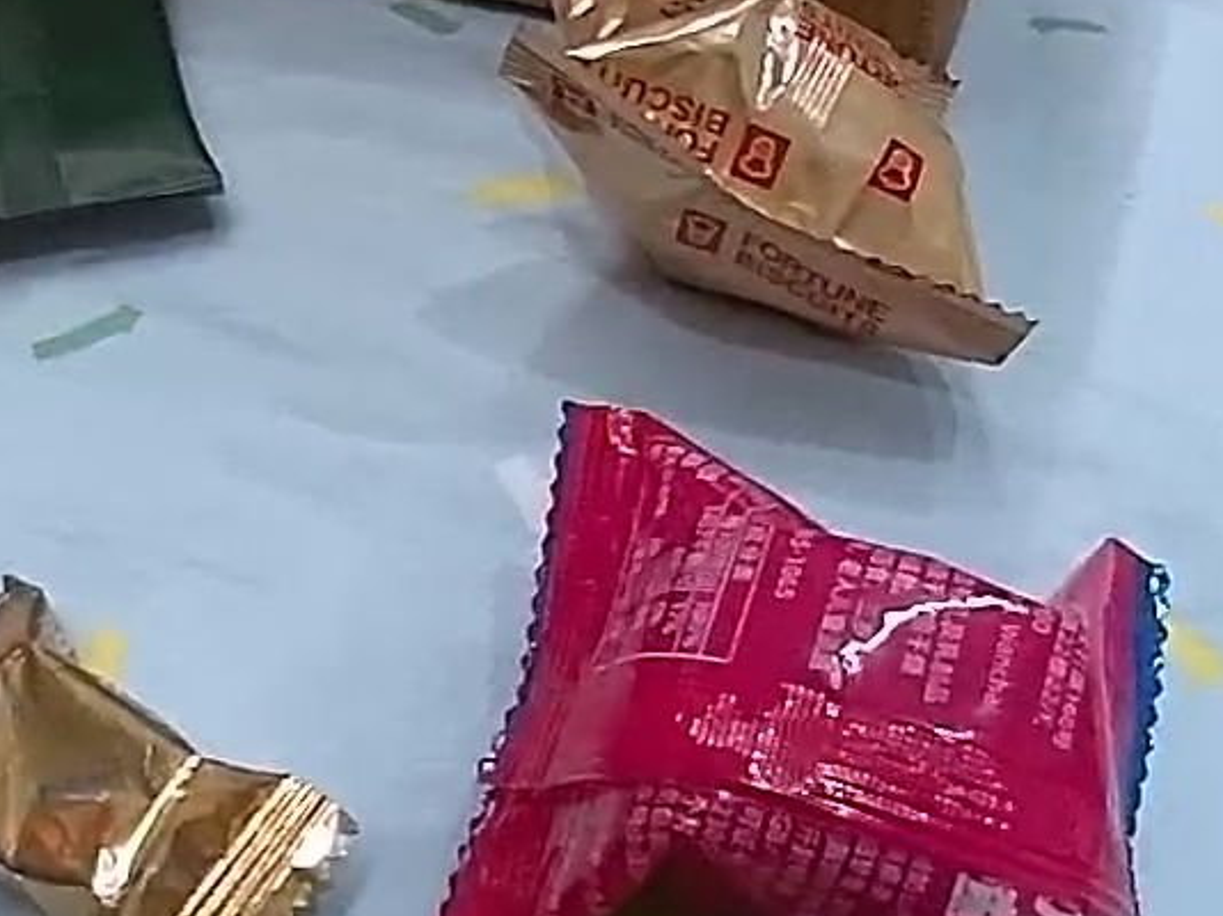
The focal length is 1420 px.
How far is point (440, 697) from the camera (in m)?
0.149
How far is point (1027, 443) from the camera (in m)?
0.169
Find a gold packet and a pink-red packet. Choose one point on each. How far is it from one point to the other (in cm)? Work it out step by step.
Gold packet: at (108, 800), depth ≈ 13.1 cm
Pink-red packet: at (818, 743), depth ≈ 11.6 cm
Offset in the image plane ≈ 6.4 cm
Depth offset = 13.1 - 11.6 = 1.5 cm
Distance = √(offset in the image plane² + depth offset²) = √(6.4² + 1.5²) = 6.6 cm
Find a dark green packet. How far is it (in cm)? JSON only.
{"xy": [40, 101], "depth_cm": 20.3}
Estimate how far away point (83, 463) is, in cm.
16.9
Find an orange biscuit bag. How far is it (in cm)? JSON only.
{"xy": [761, 170], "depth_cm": 15.8}
